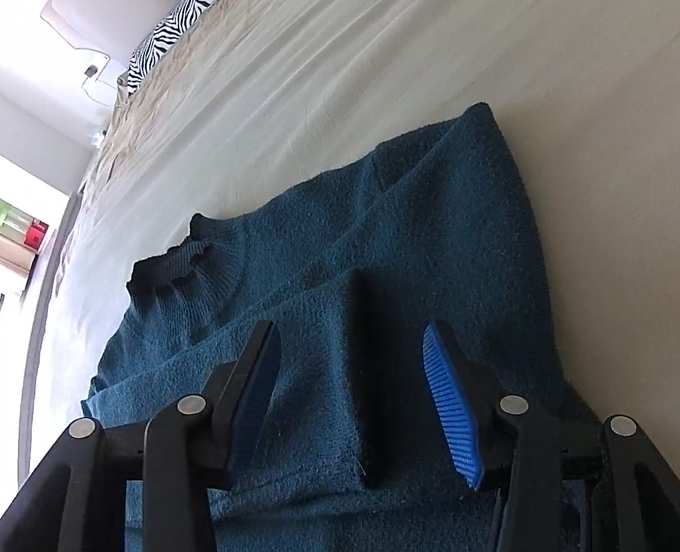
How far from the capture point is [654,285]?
102mm

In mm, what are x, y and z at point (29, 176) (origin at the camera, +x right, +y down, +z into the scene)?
(-1664, -465, 1491)

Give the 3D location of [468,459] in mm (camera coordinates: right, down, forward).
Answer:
(27, 40, 72)

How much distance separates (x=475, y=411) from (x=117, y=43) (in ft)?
6.133

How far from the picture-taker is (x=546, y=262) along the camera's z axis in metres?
0.134

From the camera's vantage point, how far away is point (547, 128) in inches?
5.86

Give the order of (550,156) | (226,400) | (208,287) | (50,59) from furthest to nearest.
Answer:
(50,59) > (208,287) > (550,156) > (226,400)

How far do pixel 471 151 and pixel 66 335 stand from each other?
0.690 metres

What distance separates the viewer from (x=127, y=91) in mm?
1261

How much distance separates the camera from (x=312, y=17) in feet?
1.190

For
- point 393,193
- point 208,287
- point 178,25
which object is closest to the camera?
point 393,193

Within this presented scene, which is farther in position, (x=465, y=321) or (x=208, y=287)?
(x=208, y=287)

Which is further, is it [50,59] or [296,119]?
[50,59]

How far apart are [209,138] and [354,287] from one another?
0.323m

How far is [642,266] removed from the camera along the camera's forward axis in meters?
0.106

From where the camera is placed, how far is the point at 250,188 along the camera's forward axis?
0.964 feet

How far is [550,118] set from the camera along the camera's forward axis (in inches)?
5.85

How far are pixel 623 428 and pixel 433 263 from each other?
105 millimetres

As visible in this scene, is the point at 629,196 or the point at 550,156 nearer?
the point at 629,196

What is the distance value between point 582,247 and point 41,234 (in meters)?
2.679

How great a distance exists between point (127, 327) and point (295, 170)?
22.7cm

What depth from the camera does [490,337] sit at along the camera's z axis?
0.128m

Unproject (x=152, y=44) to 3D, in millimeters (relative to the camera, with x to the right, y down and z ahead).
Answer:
(-714, -836, 1109)
